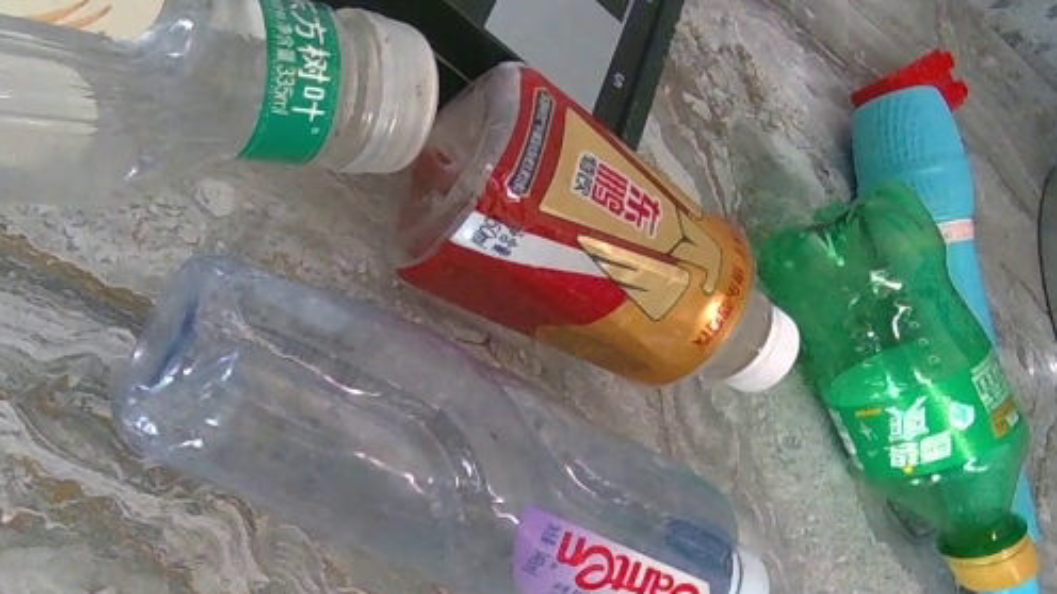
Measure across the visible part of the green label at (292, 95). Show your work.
Physical size ≈ 3.7 cm
Opposite edges: (286, 163), (301, 1)
Size in pixels = √((301 - 286)² + (163 - 1)²) = 163 px
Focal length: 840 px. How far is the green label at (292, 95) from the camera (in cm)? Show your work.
Distance = focal length · physical size / size in pixels = 840 · 3.7 / 163 = 19.1 cm
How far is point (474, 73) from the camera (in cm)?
23.5
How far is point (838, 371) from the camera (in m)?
0.312
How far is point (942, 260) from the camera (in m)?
0.302
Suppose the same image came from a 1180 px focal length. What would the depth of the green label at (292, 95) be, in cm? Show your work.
Distance = focal length · physical size / size in pixels = 1180 · 3.7 / 163 = 26.8 cm
